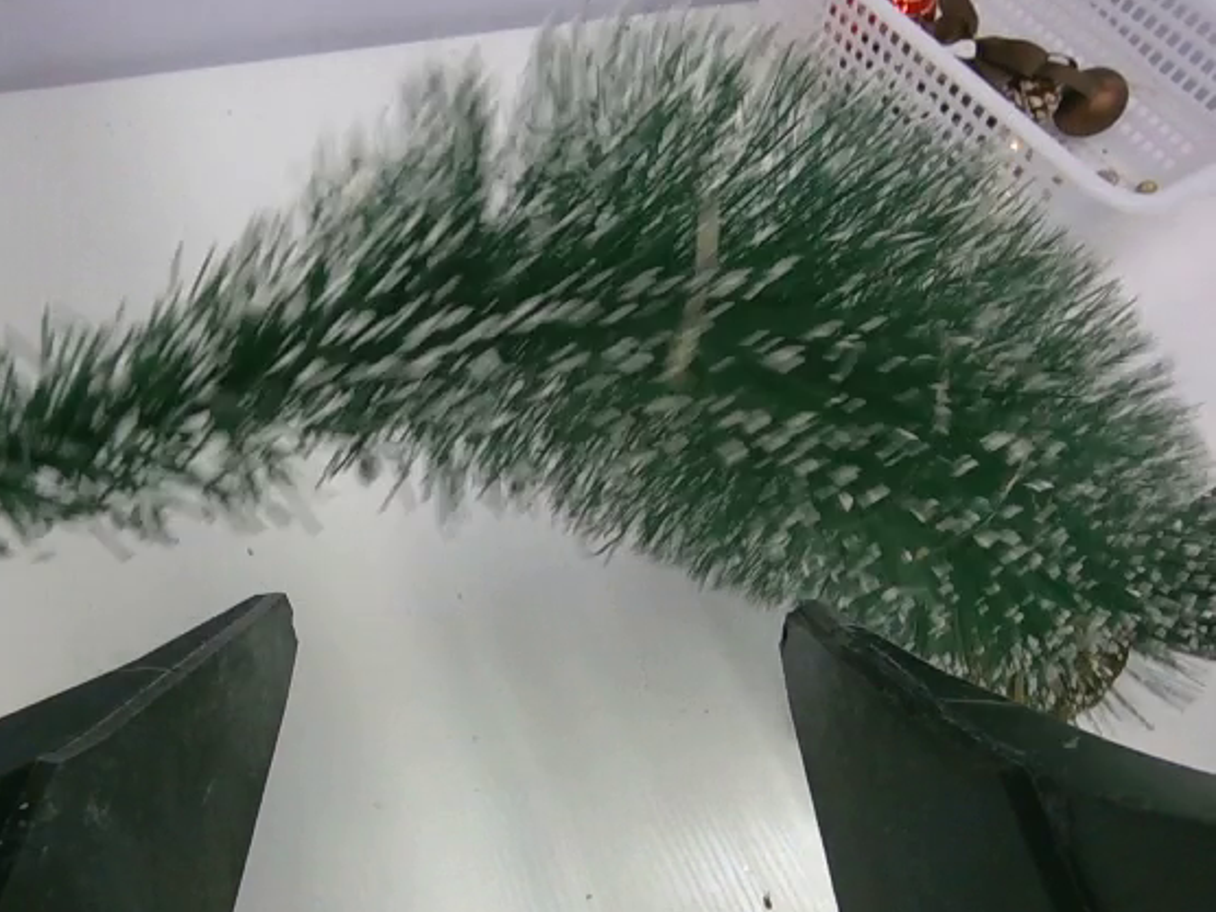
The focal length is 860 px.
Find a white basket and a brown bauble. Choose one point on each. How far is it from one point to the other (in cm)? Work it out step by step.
White basket: pixel (1144, 31), depth ≈ 62.2 cm
Brown bauble: pixel (1096, 95), depth ≈ 61.4 cm
Gap in the image plane ≈ 6.4 cm
Depth gap = 62.2 - 61.4 = 0.8 cm
Straight-line distance = √(gap in the image plane² + depth gap²) = √(6.4² + 0.8²) = 6.4 cm
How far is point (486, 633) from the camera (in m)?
0.402
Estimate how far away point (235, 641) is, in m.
0.121
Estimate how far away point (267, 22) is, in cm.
55.7
